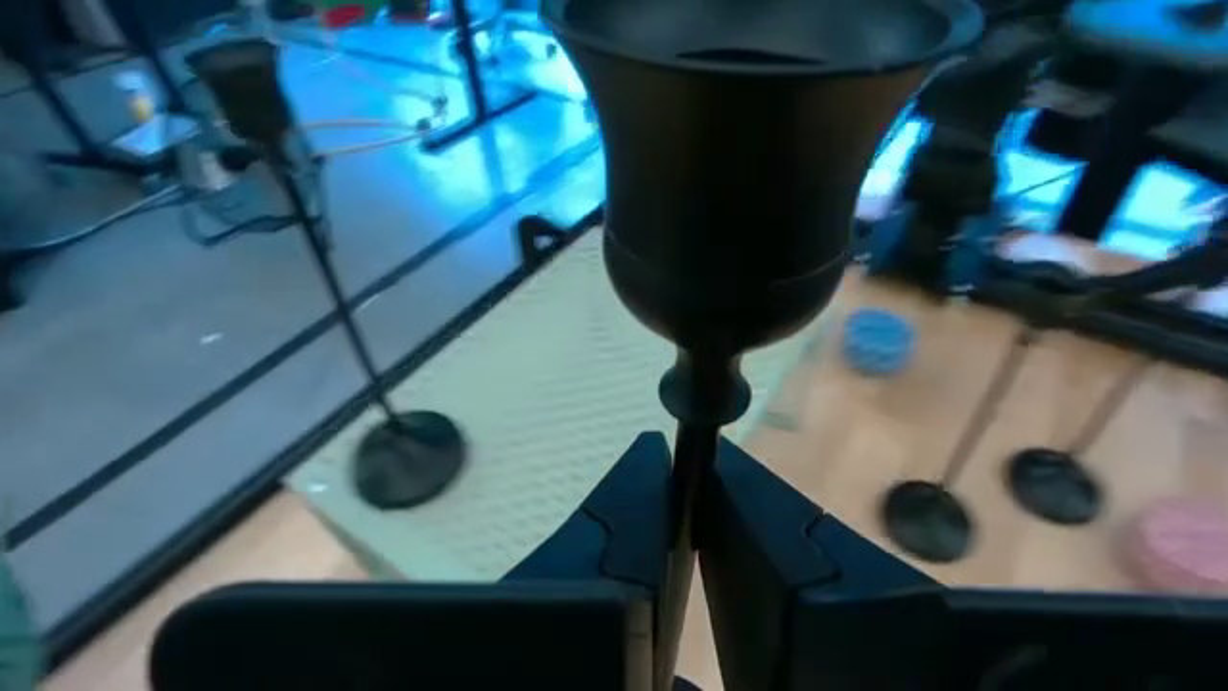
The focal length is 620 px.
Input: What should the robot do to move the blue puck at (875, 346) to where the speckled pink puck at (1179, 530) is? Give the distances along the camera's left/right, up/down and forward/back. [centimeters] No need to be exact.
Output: 15 centimetres to the right / 13 centimetres down / 15 centimetres back
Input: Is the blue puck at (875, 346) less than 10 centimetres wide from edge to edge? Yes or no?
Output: yes
